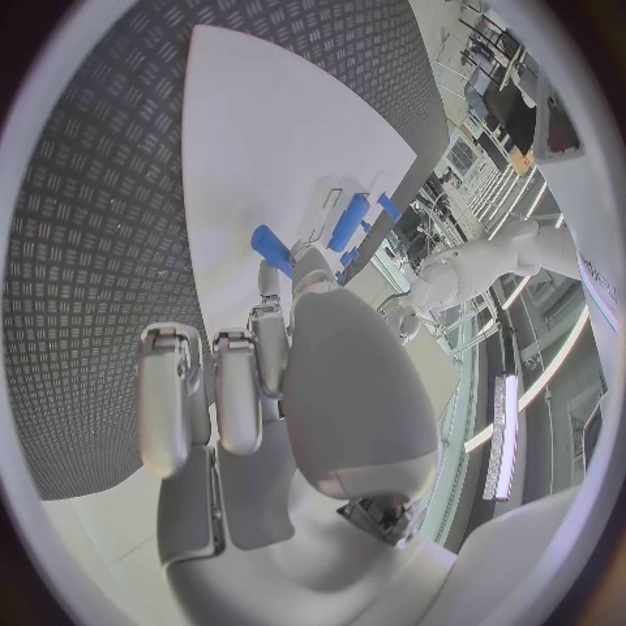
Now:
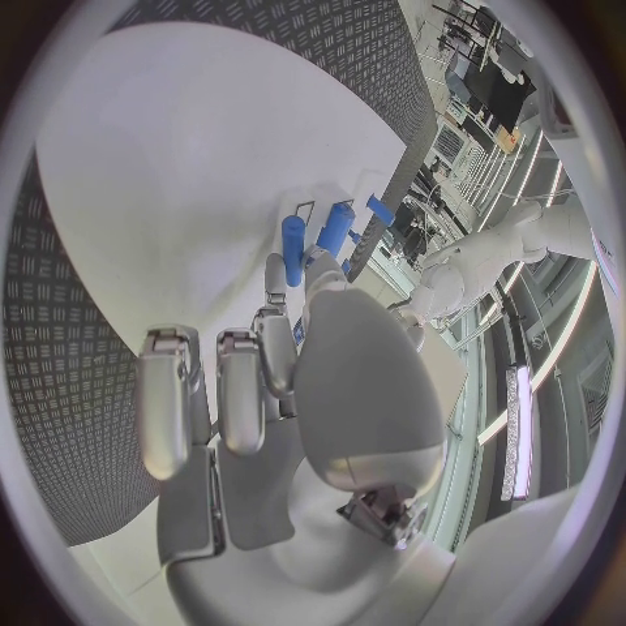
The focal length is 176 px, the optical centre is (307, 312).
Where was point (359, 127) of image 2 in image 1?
[379, 137]
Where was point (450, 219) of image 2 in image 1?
[454, 228]
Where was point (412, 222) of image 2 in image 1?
[419, 227]
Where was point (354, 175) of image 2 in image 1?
[370, 174]
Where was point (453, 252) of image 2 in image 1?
[451, 255]
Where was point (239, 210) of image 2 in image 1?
[292, 184]
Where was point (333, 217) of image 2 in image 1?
[353, 203]
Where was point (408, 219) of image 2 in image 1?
[415, 224]
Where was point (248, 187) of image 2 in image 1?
[301, 168]
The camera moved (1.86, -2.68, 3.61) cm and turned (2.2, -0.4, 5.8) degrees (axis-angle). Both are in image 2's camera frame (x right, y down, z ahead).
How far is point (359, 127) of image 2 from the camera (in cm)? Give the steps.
Same point in image 1: (379, 137)
Lens distortion: too large to triangulate
Depth by eye ≈ 11.0 cm
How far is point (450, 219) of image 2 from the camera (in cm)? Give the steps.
Same point in image 1: (454, 228)
Lens distortion: too large to triangulate
Depth by eye ≈ 57.6 cm
